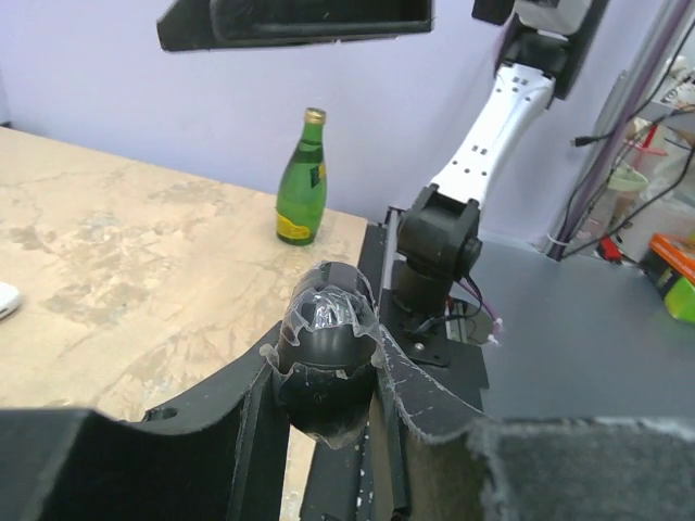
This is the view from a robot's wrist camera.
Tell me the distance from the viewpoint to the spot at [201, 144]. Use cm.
Around 76.0cm.
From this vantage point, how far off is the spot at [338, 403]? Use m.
I'd estimate 0.095m.
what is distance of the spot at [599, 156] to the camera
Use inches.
The camera is 26.0in from the spot at [599, 156].
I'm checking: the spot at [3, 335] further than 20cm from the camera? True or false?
true
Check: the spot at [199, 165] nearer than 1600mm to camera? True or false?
true
